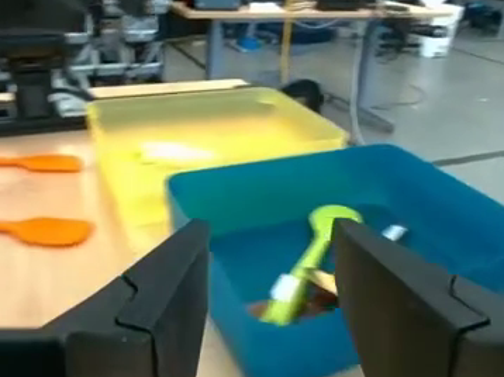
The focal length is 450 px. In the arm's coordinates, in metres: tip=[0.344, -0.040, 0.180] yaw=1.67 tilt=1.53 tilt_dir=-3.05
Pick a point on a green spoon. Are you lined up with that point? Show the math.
Green spoon: pixel (289, 289)
Going straight down, the gripper lands: below the picture
Gap right in the picture ≈ 0.042 m
Gap up in the picture ≈ 0.175 m
Picture right, in the arm's axes = (cos(yaw), sin(yaw)) = (cos(1.67), sin(1.67)) = (-0.099, 0.995)
Picture up, in the arm's axes = (-sin(yaw), cos(yaw)) = (-0.995, -0.099)
Move = gap right × picture right + gap up × picture up = 0.042 × (-0.099, 0.995) + 0.175 × (-0.995, -0.099) = (-0.178, 0.024) m
Target = tip + move = (0.344, -0.040) + (-0.178, 0.024) = (0.166, -0.016) m
Distance to move = √((-0.178)² + 0.024²) = 0.180 m
Lined up (within 0.02 m)? 0.180 ≥ 0.02, so no
